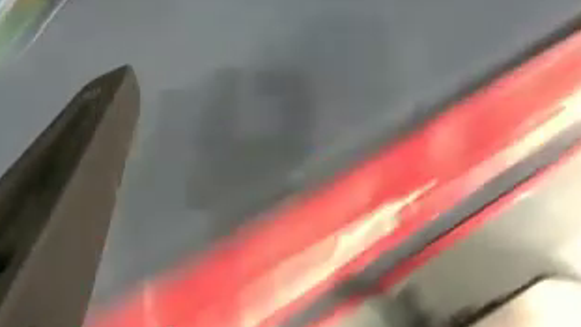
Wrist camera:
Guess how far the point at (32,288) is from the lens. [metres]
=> 0.085
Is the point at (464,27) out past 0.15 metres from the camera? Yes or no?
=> yes
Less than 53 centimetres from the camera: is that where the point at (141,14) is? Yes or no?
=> yes
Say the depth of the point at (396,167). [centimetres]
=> 26.3
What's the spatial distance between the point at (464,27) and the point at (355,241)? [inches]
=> 4.4
